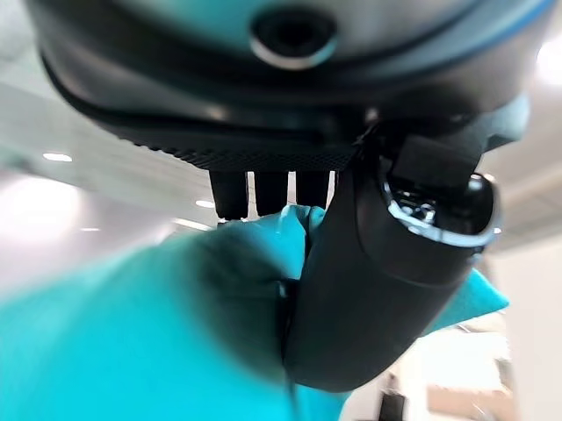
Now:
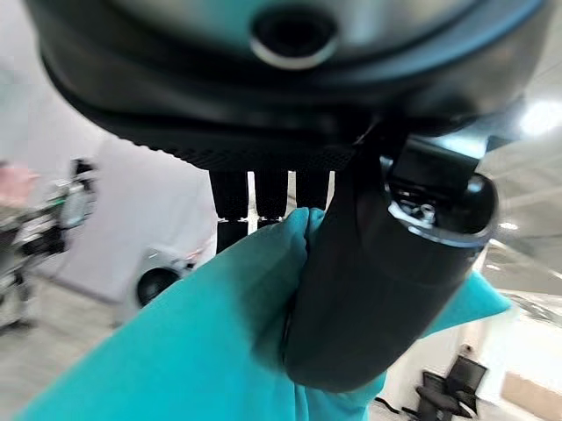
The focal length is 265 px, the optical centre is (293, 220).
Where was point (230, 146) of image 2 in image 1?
on the gripper
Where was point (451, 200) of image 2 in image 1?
on the gripper
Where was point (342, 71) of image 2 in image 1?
on the gripper
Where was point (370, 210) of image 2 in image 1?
on the gripper
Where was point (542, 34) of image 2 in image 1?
on the gripper
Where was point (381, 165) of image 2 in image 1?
on the gripper
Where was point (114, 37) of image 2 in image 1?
on the gripper
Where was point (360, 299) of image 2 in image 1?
on the gripper
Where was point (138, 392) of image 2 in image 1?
out of view
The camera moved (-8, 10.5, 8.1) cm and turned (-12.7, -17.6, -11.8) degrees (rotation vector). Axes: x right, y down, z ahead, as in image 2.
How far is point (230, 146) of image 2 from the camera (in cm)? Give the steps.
Match in image 1: it moves with the camera, so can't triangulate
Depth ~ 6.6 cm
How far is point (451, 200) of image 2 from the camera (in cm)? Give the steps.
Match in image 1: it moves with the camera, so can't triangulate
Depth ~ 7.0 cm
